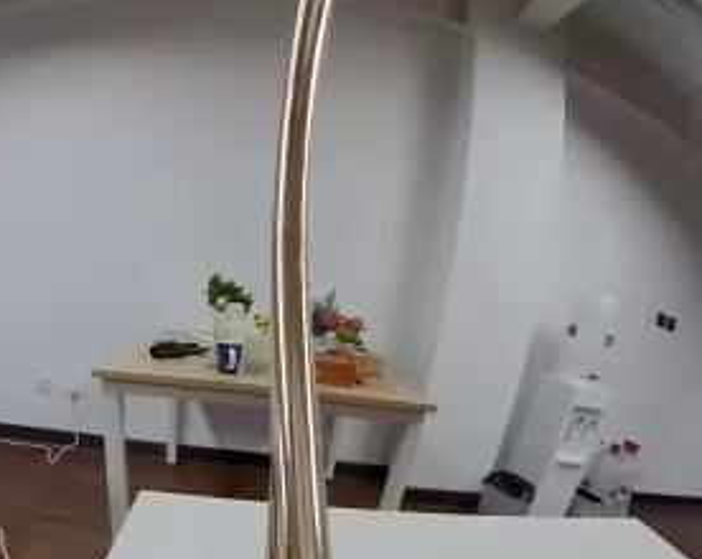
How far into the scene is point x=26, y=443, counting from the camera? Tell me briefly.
About 1.59m.
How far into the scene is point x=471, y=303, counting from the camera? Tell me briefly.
About 1.97m.
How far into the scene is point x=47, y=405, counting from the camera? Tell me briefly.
About 1.70m.
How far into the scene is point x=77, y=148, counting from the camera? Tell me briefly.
About 1.78m.
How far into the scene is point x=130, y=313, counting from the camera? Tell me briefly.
About 1.84m.
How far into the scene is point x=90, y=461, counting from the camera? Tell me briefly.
About 1.59m.
